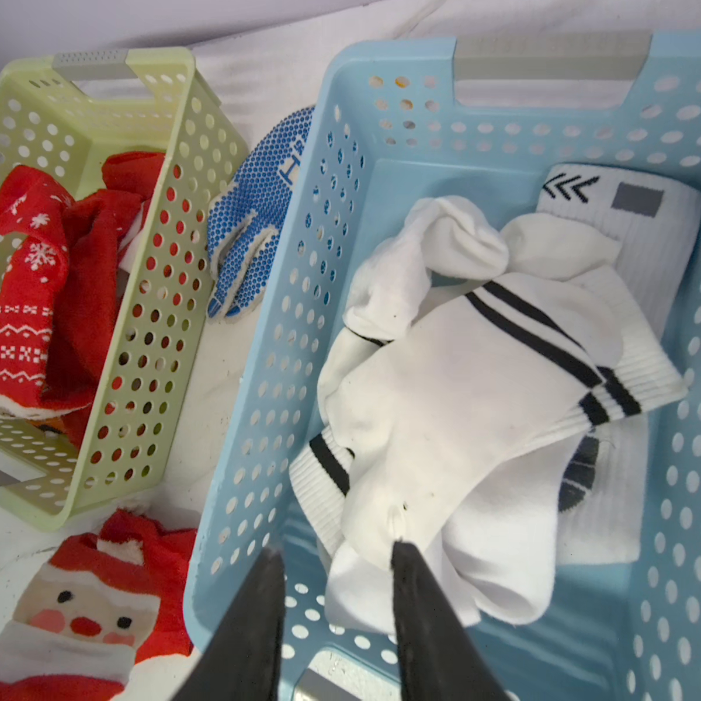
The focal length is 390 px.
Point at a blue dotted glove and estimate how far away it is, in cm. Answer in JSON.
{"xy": [249, 210], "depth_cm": 30.6}
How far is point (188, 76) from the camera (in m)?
0.250
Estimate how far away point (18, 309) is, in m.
0.256
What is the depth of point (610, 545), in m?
0.172
